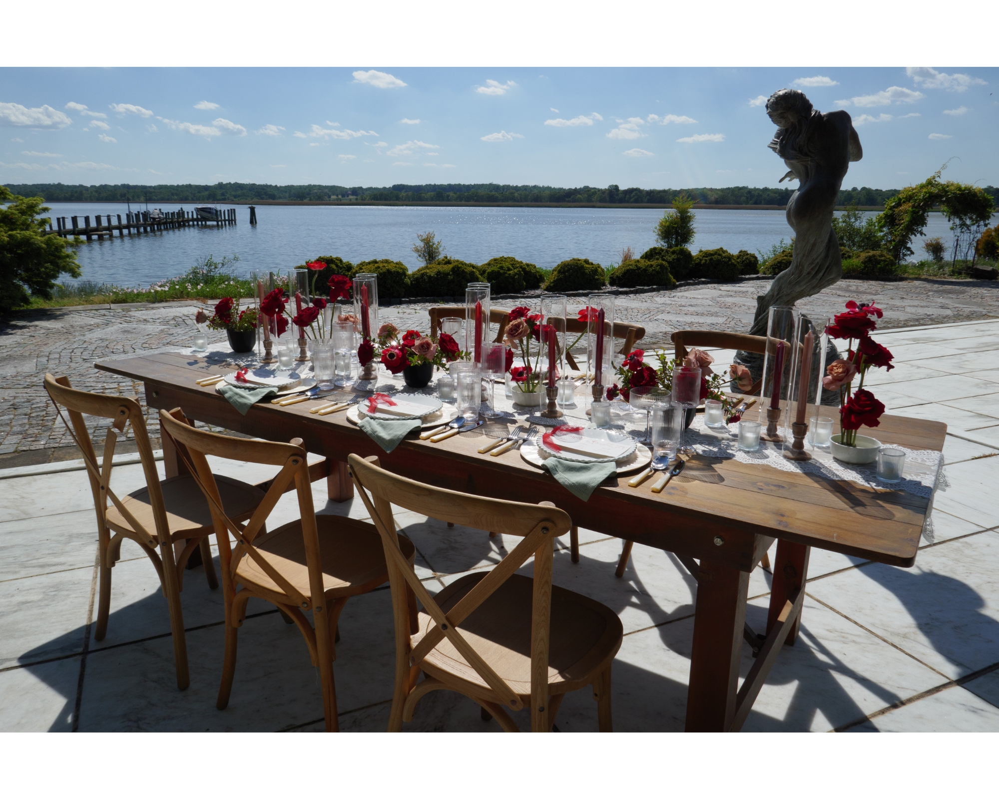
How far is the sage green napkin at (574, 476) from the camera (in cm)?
167.9
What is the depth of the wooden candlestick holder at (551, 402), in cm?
223.4
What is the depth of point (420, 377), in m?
2.576
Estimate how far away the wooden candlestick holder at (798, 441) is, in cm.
185.7
